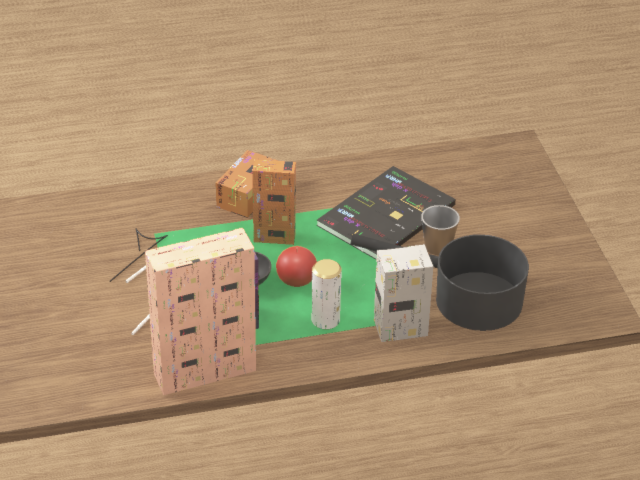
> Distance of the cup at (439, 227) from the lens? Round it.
In camera coordinates, the cup at (439, 227) has a depth of 320 cm.
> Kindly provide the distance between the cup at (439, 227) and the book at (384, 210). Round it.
Between the cup at (439, 227) and the book at (384, 210), the distance is 13 cm.
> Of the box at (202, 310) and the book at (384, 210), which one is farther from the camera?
For the book at (384, 210) versus the box at (202, 310), the deeper object is the book.
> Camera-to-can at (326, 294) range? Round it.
The depth at the can at (326, 294) is 294 cm.
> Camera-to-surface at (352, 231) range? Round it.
In camera coordinates, the surface at (352, 231) has a depth of 320 cm.
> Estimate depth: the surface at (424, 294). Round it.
The distance between the lens and the surface at (424, 294) is 292 cm.
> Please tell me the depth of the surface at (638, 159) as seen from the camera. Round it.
The camera sees the surface at (638, 159) at a depth of 467 cm.
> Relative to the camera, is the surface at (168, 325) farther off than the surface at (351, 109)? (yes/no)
No.
